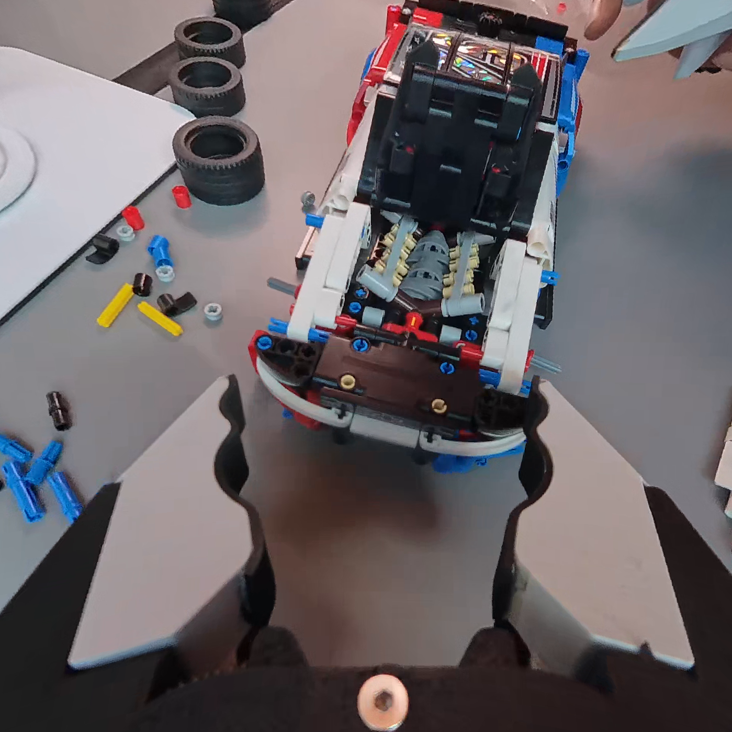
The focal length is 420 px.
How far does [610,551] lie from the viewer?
0.068 metres

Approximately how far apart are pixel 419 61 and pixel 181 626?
17.3 cm

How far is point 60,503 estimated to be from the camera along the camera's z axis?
147 mm

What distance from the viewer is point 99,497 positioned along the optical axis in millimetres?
83

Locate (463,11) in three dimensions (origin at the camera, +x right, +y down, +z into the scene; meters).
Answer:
(0.053, -0.184, 0.246)

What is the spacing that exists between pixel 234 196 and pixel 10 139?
0.119 meters

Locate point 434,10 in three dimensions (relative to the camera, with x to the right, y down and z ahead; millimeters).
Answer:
(38, -187, 251)

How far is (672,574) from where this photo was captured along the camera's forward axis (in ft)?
0.208

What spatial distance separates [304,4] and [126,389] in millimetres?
356

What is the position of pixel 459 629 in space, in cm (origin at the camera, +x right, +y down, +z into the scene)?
(3.2, 9.2, 13.4)

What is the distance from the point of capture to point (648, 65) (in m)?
0.367

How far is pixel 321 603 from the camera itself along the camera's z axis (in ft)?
0.448

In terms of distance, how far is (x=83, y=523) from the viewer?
7.7 centimetres

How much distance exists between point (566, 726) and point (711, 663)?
2.6 cm

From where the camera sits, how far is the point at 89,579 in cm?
6.6

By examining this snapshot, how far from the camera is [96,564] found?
0.069 metres

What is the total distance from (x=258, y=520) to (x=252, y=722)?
0.036m

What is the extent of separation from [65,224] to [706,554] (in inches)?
10.83
